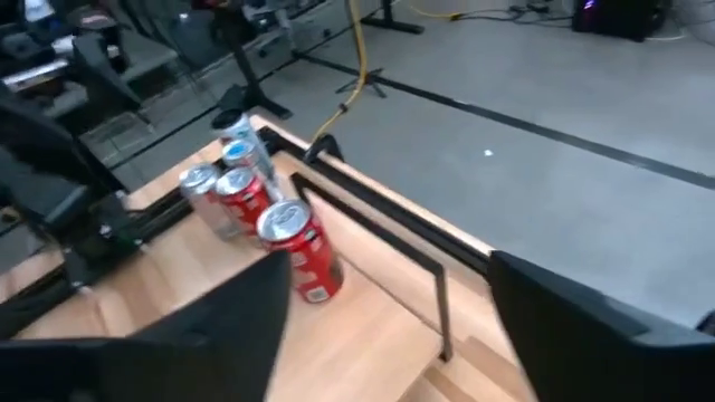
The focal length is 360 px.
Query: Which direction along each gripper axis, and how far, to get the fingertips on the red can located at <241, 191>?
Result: Left 18.0 centimeters; down 10.7 centimeters; forward 37.4 centimeters
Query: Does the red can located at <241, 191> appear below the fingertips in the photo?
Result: Nope
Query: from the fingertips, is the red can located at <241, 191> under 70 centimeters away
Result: Yep
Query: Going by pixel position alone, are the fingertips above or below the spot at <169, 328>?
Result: Above
